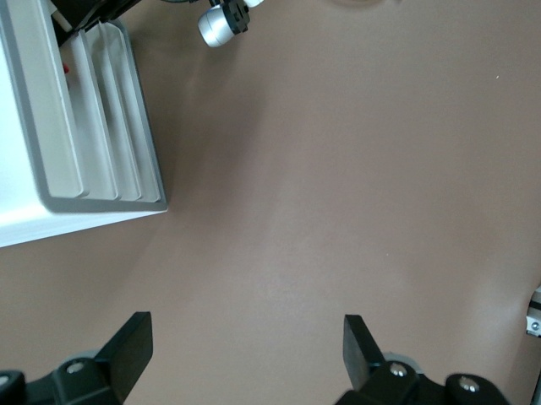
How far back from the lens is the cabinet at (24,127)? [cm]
about 18.1 centimetres
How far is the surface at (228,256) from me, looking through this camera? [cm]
about 48.0 centimetres
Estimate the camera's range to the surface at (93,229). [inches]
about 18.6 inches
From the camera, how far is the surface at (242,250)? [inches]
about 18.9 inches
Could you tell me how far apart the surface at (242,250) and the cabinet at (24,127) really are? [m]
about 0.333 metres
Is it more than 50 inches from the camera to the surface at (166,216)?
no
